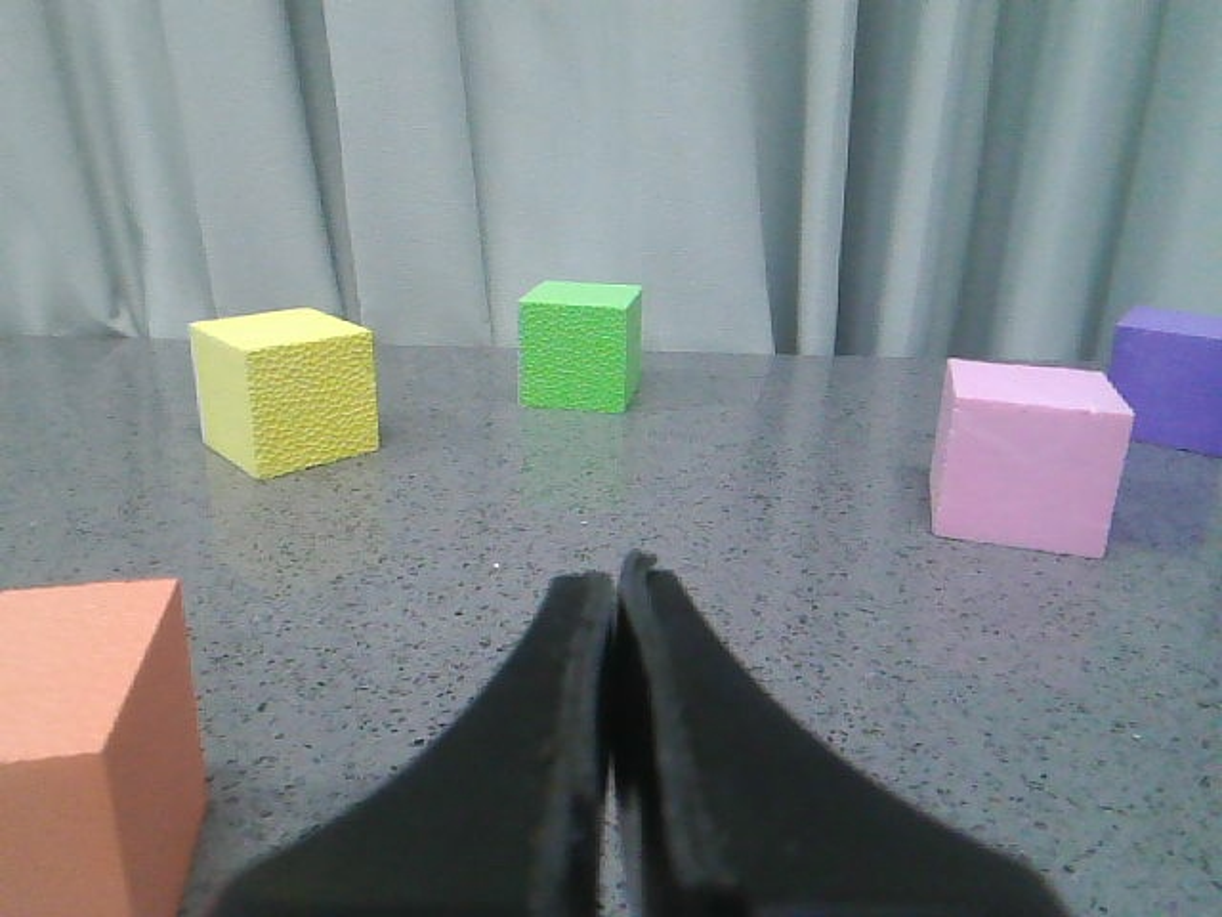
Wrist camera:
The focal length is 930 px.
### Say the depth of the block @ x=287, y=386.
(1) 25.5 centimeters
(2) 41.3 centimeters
(2) 41.3 centimeters

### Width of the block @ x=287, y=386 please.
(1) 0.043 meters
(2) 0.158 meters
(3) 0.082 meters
(3) 0.082 meters

